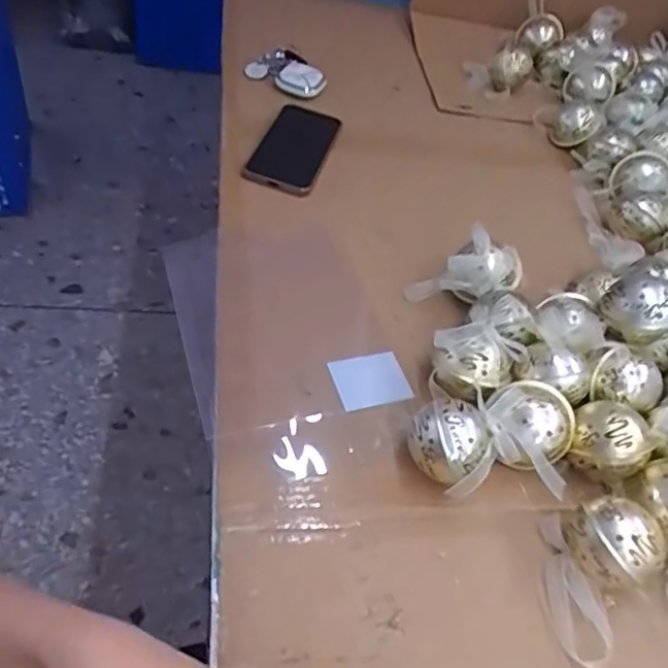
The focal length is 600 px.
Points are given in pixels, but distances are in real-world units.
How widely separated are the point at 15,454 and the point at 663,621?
116.7 cm

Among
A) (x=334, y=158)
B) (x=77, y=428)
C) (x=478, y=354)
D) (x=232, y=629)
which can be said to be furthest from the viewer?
(x=77, y=428)

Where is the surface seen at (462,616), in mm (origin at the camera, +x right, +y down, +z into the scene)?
(77, 170, 362)

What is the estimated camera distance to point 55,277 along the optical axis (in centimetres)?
152.3

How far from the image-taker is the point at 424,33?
89.5 cm

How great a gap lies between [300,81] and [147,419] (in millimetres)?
840

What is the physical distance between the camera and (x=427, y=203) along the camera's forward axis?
0.664 m

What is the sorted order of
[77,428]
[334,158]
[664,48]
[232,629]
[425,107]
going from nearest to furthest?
[232,629], [334,158], [425,107], [664,48], [77,428]

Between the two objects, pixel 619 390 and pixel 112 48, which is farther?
pixel 112 48

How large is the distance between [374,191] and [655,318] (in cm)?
31.3

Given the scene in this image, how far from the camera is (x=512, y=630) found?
1.188ft

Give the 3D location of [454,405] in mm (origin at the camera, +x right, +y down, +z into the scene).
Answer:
(78, 47, 391)

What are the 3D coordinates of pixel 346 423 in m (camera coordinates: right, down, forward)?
(0.009, 0.064, 0.431)

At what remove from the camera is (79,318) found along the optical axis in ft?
4.725

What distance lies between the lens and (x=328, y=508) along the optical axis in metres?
0.386

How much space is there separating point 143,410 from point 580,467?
3.515 feet

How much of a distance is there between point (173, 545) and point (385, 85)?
2.898 feet

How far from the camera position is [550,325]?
0.467 meters

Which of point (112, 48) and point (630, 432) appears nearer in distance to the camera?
point (630, 432)

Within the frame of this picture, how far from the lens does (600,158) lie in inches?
27.74

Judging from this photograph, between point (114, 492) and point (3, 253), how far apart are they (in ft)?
2.443

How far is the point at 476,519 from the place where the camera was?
0.404 metres

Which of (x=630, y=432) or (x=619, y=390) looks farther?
(x=619, y=390)
